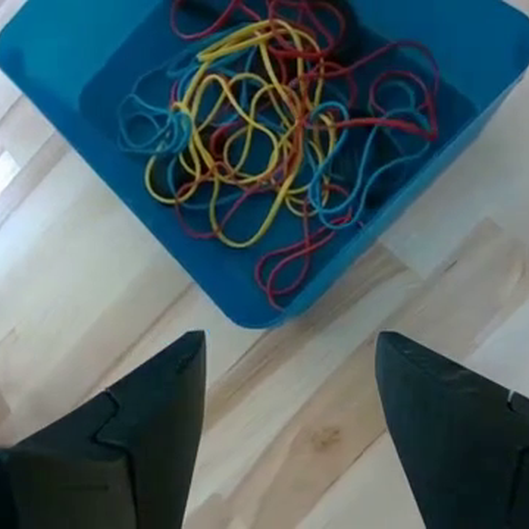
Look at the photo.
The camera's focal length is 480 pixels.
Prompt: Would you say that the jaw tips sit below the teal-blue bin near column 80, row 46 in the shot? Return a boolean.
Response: true

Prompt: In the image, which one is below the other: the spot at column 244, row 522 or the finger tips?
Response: the spot at column 244, row 522

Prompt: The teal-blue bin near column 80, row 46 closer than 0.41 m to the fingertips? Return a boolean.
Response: true

